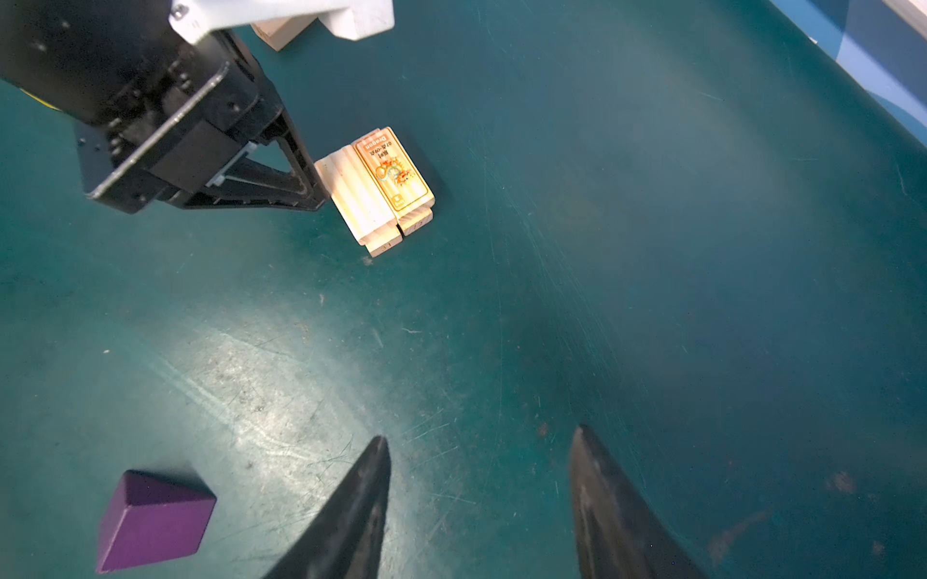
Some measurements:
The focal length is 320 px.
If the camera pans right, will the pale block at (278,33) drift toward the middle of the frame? no
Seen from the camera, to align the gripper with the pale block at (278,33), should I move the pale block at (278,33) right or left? right
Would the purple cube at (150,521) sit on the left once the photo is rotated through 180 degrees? no
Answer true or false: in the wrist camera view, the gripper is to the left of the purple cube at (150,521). false
